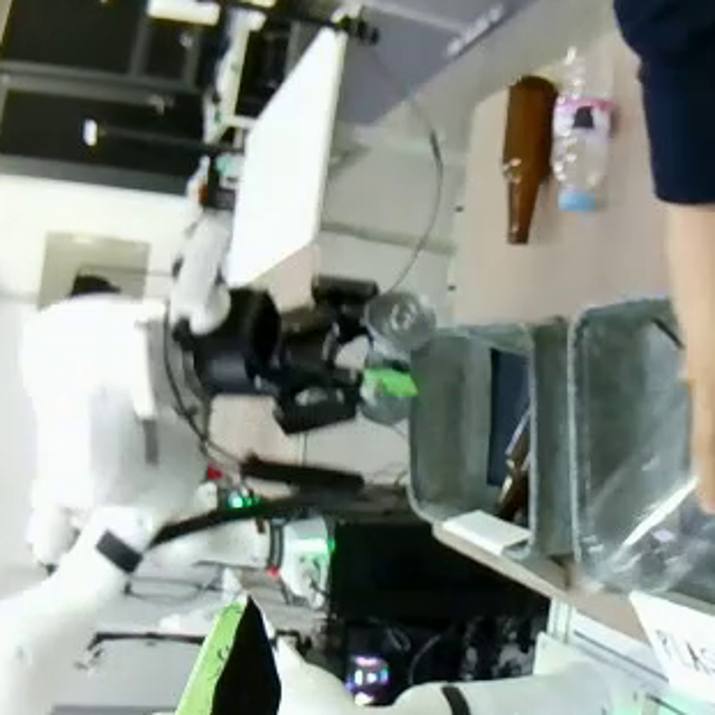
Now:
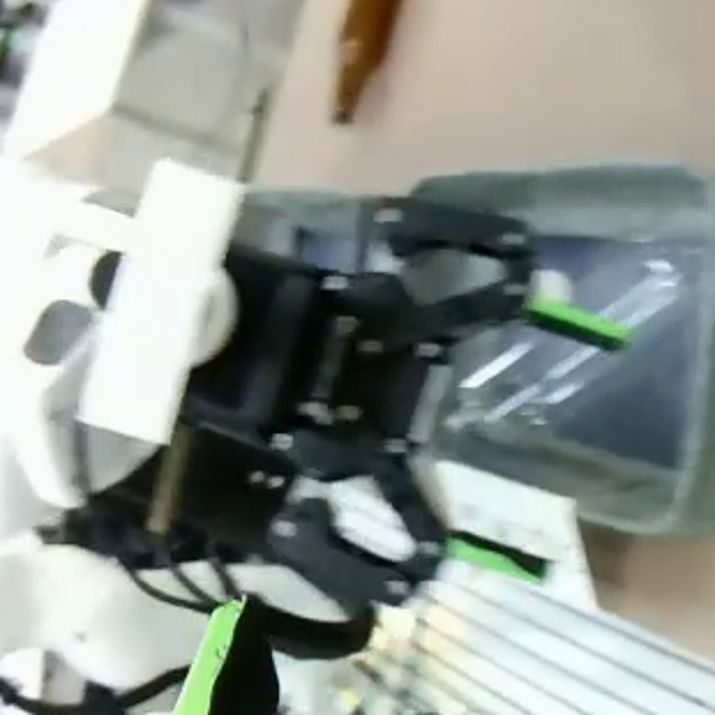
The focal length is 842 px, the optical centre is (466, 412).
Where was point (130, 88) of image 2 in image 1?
[332, 208]
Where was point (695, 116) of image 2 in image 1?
out of view
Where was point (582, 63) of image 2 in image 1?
out of view
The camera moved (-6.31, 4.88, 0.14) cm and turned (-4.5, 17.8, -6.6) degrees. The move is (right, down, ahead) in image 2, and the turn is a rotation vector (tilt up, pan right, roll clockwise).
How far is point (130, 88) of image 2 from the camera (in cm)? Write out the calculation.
Same point in image 1: (332, 208)
Lens distortion: too large to triangulate
Depth by eye ~ 174.5 cm
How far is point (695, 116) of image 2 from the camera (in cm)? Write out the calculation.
Same point in image 1: out of view, so can't triangulate
Depth by eye ~ 59.0 cm
